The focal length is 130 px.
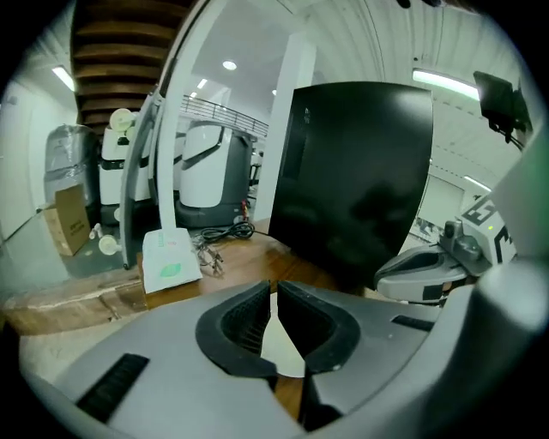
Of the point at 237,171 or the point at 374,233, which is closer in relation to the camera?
the point at 374,233

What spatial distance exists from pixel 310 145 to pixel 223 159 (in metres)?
1.114

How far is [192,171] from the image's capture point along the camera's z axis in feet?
3.535

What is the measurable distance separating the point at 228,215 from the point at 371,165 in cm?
135.4

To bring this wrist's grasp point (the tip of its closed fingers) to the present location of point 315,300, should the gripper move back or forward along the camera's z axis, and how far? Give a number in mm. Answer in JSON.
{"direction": "back", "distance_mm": 39}

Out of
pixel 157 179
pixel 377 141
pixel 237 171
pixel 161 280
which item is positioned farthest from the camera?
pixel 237 171

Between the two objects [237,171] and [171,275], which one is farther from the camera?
[237,171]

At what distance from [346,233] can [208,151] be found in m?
1.287

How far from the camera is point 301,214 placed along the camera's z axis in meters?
0.358

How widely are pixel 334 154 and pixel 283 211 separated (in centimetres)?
21.2

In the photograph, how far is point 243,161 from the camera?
1324 mm

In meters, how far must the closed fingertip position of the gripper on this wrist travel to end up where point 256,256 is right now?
0.258

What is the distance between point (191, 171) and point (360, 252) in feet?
4.586

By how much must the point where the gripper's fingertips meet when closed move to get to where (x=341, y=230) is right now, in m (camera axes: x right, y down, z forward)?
(0.155, -0.025, 0.185)

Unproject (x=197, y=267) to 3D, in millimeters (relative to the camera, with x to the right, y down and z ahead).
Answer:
(-152, 97, 224)

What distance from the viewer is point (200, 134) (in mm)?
980

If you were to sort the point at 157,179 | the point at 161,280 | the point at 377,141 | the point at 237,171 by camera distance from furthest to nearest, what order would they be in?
the point at 237,171 > the point at 157,179 > the point at 377,141 > the point at 161,280

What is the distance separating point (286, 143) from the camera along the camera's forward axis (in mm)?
346

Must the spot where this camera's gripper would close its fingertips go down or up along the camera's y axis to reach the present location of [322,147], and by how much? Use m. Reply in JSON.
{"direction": "up", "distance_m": 0.232}

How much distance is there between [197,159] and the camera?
3.443 feet

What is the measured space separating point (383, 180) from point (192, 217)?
143.4 cm

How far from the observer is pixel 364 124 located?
0.222 meters

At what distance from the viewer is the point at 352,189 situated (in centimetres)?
26.6

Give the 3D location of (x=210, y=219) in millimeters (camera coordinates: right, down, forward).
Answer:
(-669, 13, 1261)

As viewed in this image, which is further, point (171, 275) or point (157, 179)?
point (157, 179)

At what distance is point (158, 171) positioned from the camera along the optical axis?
2.242 ft

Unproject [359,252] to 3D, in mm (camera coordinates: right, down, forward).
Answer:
(203, 81, 273)
